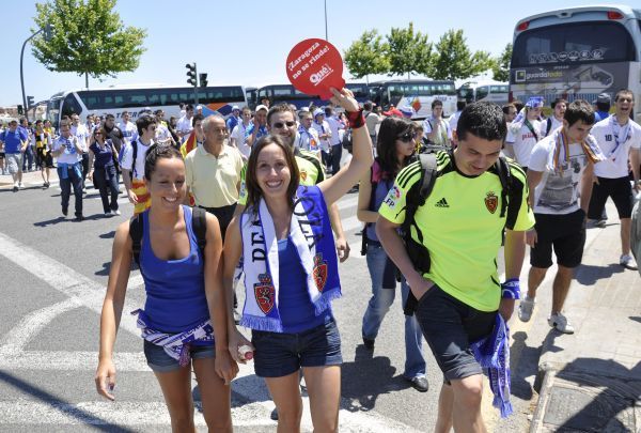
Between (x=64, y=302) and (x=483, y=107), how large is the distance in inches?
210

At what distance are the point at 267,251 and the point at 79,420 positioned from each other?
7.08 ft

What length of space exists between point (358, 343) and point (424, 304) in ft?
7.32

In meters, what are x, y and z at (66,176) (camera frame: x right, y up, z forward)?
(-5.01, 0.78, 11.16)

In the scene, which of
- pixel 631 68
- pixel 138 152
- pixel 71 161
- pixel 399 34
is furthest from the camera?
pixel 399 34

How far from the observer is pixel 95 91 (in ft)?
104

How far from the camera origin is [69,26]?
114ft

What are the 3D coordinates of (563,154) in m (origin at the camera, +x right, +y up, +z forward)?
(1.98, 0.50, 4.59)

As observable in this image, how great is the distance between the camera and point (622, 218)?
21.6 ft

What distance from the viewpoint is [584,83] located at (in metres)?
13.8

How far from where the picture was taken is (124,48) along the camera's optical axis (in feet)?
119

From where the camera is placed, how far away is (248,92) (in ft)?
121

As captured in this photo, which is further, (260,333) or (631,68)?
(631,68)

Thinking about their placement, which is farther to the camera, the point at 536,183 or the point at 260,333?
the point at 536,183

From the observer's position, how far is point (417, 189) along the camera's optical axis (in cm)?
268

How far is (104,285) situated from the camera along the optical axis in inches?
269

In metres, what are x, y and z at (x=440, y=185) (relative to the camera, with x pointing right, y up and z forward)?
(0.56, 0.15, 2.66)

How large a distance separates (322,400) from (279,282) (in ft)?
1.87

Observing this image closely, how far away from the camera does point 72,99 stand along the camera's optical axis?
31.1 m

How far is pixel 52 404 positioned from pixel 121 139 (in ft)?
30.5

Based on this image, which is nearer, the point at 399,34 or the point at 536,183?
the point at 536,183

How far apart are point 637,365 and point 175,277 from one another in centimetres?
330

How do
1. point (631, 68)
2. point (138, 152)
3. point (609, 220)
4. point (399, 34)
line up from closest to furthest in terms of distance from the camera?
point (138, 152) → point (609, 220) → point (631, 68) → point (399, 34)
